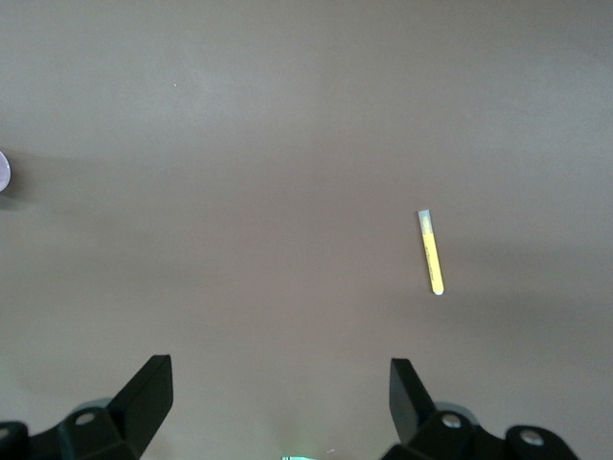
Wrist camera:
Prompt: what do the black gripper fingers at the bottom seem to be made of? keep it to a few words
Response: black plastic or coated metal, with metal screws

Prompt: Can you tell me which is farther away, the spot at pixel (378, 28) or the spot at pixel (216, 246)? Tell me briefly.
Response: the spot at pixel (216, 246)

Prompt: How far away does the yellow pen seen at (432, 255) sit from the point where this was shot? Give it in millimeters. Tell me briefly.
Response: It's 554 mm away.

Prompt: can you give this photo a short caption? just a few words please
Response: gripper above a nearly empty surface

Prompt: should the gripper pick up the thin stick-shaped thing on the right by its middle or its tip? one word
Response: middle

